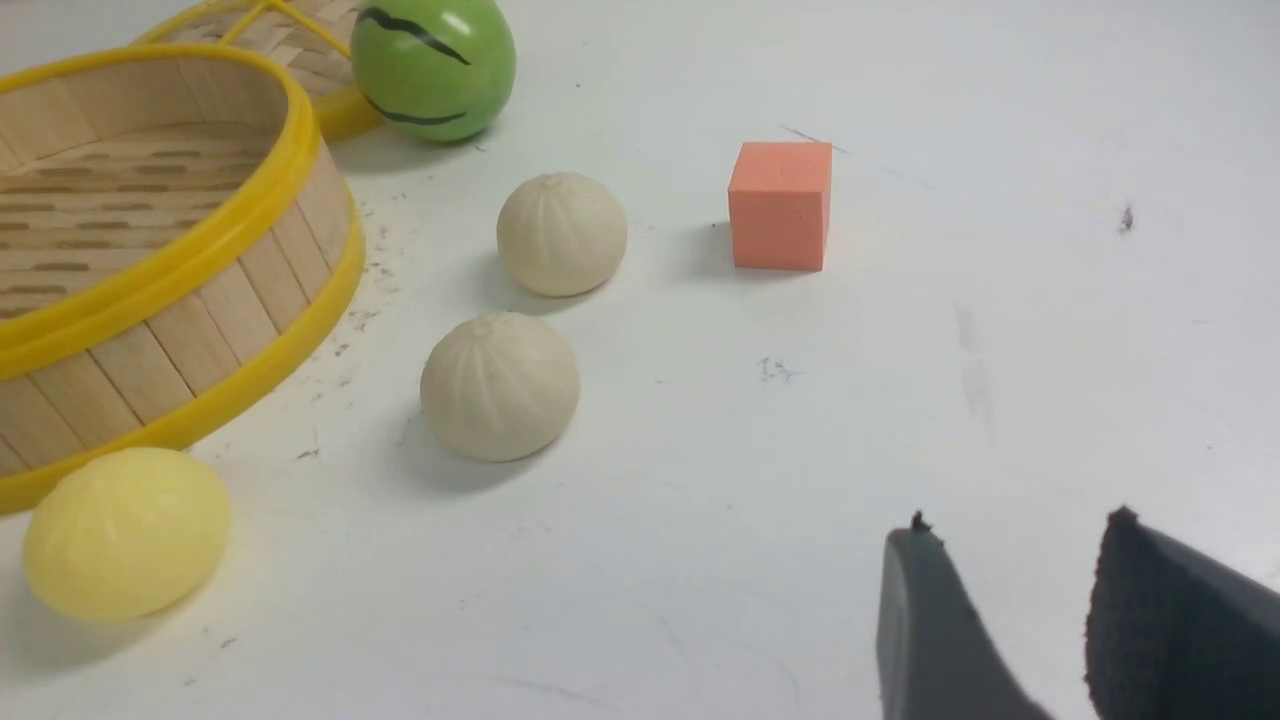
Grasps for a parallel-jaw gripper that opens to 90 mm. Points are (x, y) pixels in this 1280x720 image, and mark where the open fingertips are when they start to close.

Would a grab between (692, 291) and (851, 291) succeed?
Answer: No

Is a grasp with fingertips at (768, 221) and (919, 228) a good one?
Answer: No

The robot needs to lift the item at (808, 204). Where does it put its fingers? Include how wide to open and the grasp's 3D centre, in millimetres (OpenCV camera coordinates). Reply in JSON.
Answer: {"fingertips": [[712, 225], [859, 228]], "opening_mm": 57, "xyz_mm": [49, -58, 352]}

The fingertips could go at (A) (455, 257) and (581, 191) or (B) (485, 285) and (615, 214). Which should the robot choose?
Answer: B

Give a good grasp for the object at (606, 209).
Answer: [[473, 243], [680, 239]]

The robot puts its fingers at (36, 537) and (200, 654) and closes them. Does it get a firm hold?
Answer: Yes

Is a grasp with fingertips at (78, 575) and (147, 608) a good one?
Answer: No

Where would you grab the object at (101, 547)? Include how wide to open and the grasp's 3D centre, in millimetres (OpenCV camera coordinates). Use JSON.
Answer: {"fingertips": [[61, 664], [235, 459]], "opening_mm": 76, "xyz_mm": [-152, 53, 274]}

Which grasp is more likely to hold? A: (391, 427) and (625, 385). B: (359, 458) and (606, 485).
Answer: A

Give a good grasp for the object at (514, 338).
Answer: [[399, 447], [612, 373]]

